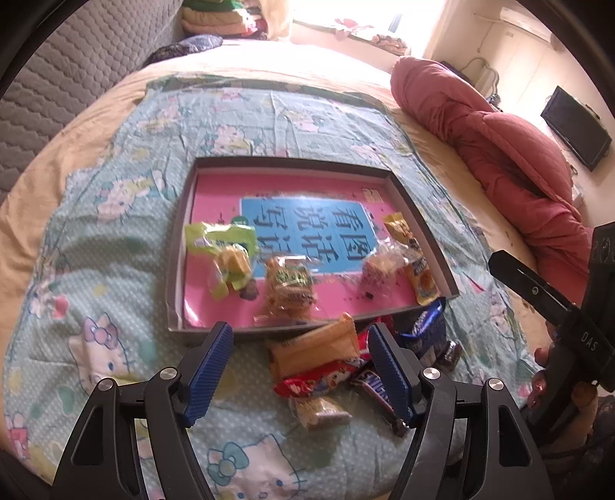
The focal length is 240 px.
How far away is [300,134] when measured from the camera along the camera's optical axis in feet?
1.301

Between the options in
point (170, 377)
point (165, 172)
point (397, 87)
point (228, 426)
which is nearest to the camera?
point (170, 377)

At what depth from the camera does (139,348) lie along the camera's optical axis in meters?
0.152

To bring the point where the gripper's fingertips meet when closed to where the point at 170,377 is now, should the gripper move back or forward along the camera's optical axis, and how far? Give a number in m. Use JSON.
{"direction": "back", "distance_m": 0.063}

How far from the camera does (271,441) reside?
149mm

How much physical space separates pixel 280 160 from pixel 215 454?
33.6cm

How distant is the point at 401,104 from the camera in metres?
0.662

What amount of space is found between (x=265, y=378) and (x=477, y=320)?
28.8 cm

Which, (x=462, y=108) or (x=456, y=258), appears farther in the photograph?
(x=462, y=108)

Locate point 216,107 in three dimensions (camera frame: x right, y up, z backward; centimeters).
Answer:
(-18.0, 32.7, -39.5)

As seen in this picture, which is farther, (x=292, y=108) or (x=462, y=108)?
(x=462, y=108)

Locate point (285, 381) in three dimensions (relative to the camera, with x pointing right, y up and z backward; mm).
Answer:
(-13, -91, -167)

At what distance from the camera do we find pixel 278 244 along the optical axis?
0.830 feet

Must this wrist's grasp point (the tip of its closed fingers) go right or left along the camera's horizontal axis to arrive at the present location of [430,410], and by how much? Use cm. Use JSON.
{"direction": "right", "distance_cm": 3.9}

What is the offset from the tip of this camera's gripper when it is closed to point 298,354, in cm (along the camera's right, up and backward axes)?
(-0.3, -3.5, -4.3)

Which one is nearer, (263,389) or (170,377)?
(170,377)

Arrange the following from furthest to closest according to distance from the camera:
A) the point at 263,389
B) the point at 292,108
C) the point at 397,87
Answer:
the point at 397,87, the point at 292,108, the point at 263,389

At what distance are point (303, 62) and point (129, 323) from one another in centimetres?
112.1

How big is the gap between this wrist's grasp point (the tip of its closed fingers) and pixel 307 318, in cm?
7.1

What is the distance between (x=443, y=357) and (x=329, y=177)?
0.286 meters

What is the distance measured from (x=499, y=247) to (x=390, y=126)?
16.36 inches

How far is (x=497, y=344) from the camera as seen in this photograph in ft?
0.837

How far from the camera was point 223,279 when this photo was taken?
0.185m

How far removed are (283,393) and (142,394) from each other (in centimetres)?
12.2

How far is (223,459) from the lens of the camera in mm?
128

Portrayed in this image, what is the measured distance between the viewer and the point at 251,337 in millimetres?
180

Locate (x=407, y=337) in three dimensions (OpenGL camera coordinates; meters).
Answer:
(0.091, -0.064, -0.185)
